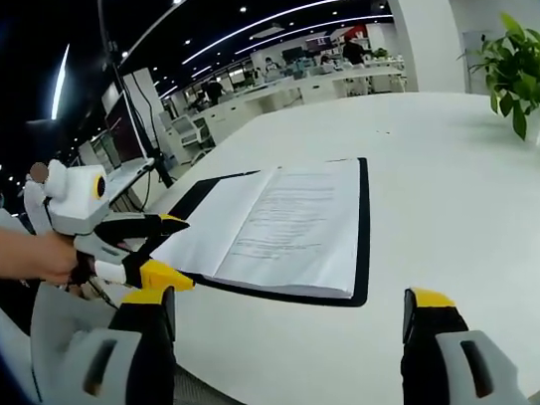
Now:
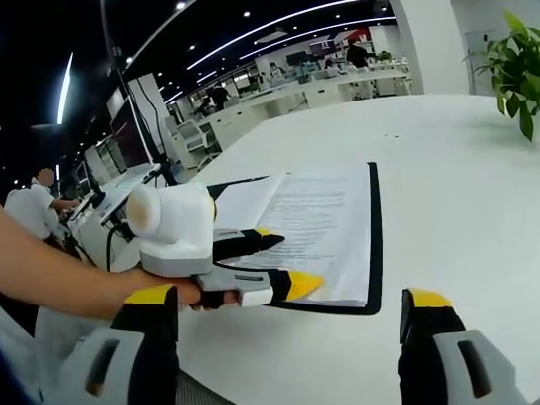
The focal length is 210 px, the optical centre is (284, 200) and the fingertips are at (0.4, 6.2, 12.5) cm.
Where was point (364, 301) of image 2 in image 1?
[350, 292]
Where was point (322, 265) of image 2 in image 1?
[309, 256]
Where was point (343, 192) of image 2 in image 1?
[333, 186]
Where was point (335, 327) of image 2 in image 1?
[323, 319]
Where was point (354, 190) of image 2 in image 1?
[343, 184]
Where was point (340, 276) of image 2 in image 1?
[326, 267]
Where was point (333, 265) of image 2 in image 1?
[320, 256]
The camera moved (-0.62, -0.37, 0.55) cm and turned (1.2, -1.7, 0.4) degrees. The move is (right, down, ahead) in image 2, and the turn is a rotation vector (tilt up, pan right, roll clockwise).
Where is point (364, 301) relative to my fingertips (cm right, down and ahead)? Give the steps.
Match in image 1: (350, 292)
Lens distortion: too large to triangulate
Estimated depth ≈ 18.7 cm
Right of the camera ≈ 8.2 cm
Down from the camera ≈ 10.3 cm
Offset = (right, down, depth) - fingertips = (8.2, 10.3, 18.7) - (0.4, 6.2, 12.5) = (7.8, 4.1, 6.2) cm
Is that point where the fingertips would close? no
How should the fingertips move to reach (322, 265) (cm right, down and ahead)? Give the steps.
Match in image 1: (309, 256)
Lens distortion: small
Corrected for the turn = (309, 256) rotated by (-1.2, 1.7, -0.4) degrees = (316, 261)
Parallax in x = 316 - 322 = -6 px, too small to triangulate
Estimated depth ≈ 24.2 cm
Right of the camera ≈ 4.6 cm
Down from the camera ≈ 7.8 cm
Offset = (right, down, depth) - fingertips = (4.6, 7.8, 24.2) - (0.4, 6.2, 12.5) = (4.2, 1.6, 11.7) cm
Is that point where the fingertips would close? no
